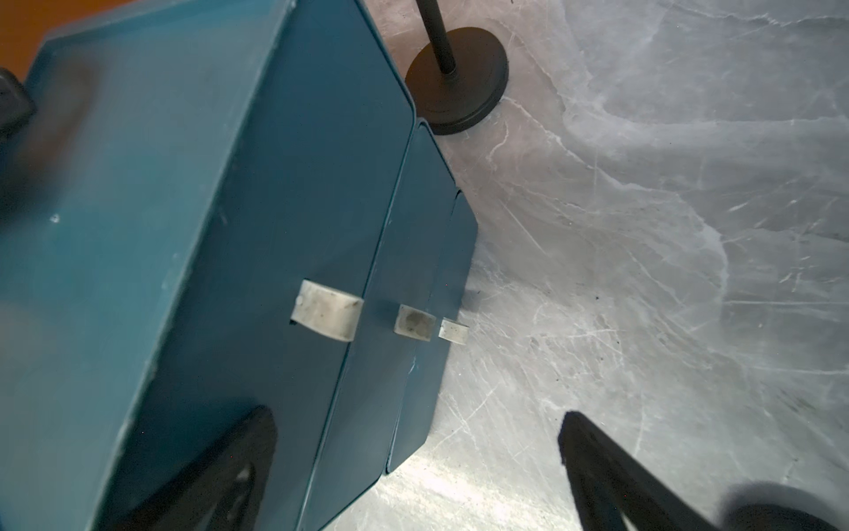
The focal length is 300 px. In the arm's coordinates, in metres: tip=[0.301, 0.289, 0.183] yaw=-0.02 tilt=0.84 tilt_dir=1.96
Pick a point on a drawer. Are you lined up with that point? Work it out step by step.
Drawer: pixel (378, 362)
Where the gripper would land, going straight down: (499, 383)
Offset right in the image ~ -0.042 m
Offset up in the image ~ 0.017 m
Image right, in the arm's axes = (cos(yaw), sin(yaw)) = (cos(-0.02), sin(-0.02)) = (1.000, -0.020)
Image up, in the arm's axes = (-sin(yaw), cos(yaw)) = (0.020, 1.000)
Move = offset right * image right + offset up * image up = -0.042 * (1.000, -0.020) + 0.017 * (0.020, 1.000) = (-0.042, 0.018) m
New position = tip + move = (0.301, 0.289) + (-0.042, 0.018) = (0.259, 0.307) m
Length of the move = sqrt((-0.042)**2 + 0.018**2) = 0.046 m
Lined up (within 0.02 m)? 0.046 >= 0.02, so no
